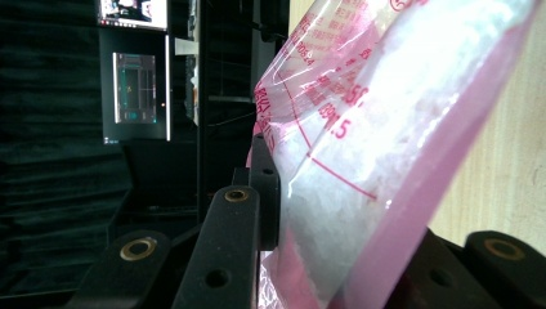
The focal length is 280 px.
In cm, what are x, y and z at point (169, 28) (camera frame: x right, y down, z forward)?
(-54.6, -66.8, 148.1)

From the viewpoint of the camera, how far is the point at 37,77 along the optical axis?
1.611 meters

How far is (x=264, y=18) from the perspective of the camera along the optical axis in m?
1.215

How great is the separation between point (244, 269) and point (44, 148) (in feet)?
7.012

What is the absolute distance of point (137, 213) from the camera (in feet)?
5.147

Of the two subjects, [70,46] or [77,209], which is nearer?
[70,46]

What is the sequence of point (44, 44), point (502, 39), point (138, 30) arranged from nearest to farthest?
1. point (502, 39)
2. point (138, 30)
3. point (44, 44)

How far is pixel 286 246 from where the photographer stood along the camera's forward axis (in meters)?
0.080

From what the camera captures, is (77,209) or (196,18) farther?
(77,209)

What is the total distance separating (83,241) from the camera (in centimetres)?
183.8

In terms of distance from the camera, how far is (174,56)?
1510 millimetres

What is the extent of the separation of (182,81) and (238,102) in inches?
13.37

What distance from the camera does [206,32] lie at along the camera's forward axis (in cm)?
117.1

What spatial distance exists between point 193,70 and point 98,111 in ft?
2.704

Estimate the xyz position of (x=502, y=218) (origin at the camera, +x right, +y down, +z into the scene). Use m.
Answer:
(0.152, 0.042, 0.181)

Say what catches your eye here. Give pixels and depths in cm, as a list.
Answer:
- bag [385,129]: 6.0 cm

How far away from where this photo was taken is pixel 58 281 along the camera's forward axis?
1849 mm

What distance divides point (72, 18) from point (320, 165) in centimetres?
206.2
